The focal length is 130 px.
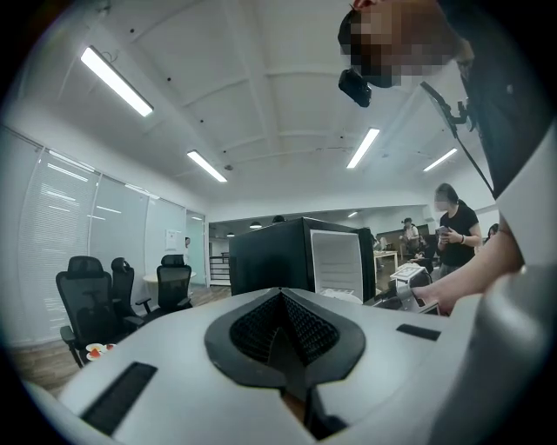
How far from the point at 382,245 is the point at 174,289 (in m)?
5.17

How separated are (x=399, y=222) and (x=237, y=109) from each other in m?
5.62

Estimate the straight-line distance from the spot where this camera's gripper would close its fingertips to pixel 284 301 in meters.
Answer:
0.01

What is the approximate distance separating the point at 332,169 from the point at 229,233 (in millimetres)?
3983

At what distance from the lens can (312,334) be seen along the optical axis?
0.218 feet

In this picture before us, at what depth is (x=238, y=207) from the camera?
12.840 feet

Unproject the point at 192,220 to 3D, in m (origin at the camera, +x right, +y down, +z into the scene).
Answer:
(-2.611, -0.142, 3.609)

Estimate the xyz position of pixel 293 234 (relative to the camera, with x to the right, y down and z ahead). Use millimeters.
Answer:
(29, 18, 249)

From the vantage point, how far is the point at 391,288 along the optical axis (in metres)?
0.23

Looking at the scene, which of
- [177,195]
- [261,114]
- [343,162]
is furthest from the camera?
[343,162]

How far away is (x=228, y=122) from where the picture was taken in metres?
2.27

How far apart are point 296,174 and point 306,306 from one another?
410.1 centimetres

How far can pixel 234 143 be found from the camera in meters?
2.87

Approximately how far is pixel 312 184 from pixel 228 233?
318.3cm

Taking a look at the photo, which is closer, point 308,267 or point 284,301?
point 284,301

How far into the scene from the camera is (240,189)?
397.8 cm

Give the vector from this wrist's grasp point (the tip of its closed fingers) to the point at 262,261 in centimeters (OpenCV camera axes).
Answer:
(-4.7, 3.5, 20.3)

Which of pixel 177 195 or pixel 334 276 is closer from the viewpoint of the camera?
pixel 334 276

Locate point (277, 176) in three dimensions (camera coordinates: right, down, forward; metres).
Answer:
(-0.040, -1.503, 3.886)

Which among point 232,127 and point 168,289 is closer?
point 168,289

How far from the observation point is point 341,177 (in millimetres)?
3653

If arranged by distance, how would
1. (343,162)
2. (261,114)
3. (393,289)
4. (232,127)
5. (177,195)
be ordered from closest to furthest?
(393,289) < (261,114) < (232,127) < (177,195) < (343,162)

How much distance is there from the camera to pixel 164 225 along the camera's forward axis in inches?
98.27

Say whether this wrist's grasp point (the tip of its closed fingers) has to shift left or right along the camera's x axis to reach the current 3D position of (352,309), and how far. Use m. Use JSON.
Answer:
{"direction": "right", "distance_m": 0.038}

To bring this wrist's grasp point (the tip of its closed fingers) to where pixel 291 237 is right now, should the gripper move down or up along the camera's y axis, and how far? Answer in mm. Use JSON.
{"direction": "up", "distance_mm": 29}

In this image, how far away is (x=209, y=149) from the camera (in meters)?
2.68

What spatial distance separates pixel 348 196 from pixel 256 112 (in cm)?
321.3
